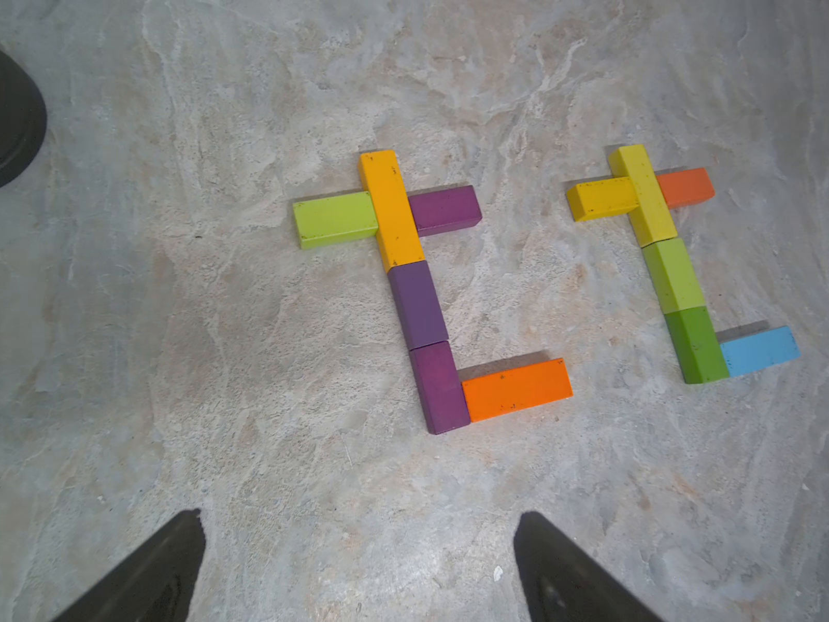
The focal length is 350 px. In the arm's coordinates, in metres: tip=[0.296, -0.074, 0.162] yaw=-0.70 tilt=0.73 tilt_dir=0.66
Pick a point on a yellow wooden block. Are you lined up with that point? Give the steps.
Yellow wooden block: at (605, 197)
Spot straight below the gripper: (323, 461)
Error right in the picture ≈ 0.241 m
Error up in the picture ≈ 0.202 m
Picture right, in the arm's axes = (cos(yaw), sin(yaw)) = (cos(-0.70), sin(-0.70)) = (0.765, -0.644)
Picture up, in the arm's axes = (-sin(yaw), cos(yaw)) = (0.644, 0.765)
Move = error right × picture right + error up × picture up = 0.241 × (0.765, -0.644) + 0.202 × (0.644, 0.765) = (0.314, -0.001) m
Goal = tip + move = (0.296, -0.074) + (0.314, -0.001) = (0.610, -0.075) m
Length of the move = √(0.314² + (-0.001)²) = 0.314 m
Lined up (within 0.02 m)? 0.314 ≥ 0.02, so no
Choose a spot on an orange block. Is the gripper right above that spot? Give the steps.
Orange block: at (523, 387)
Spot straight below the gripper: (323, 461)
Error right in the picture ≈ 0.144 m
Error up in the picture ≈ 0.046 m
Picture right, in the arm's axes = (cos(yaw), sin(yaw)) = (cos(-0.70), sin(-0.70)) = (0.765, -0.644)
Picture up, in the arm's axes = (-sin(yaw), cos(yaw)) = (0.644, 0.765)
Move = error right × picture right + error up × picture up = 0.144 × (0.765, -0.644) + 0.046 × (0.644, 0.765) = (0.140, -0.058) m
Goal = tip + move = (0.296, -0.074) + (0.140, -0.058) = (0.436, -0.132) m
Length of the move = √(0.140² + (-0.058)²) = 0.152 m
Lined up (within 0.02 m)? 0.152 ≥ 0.02, so no
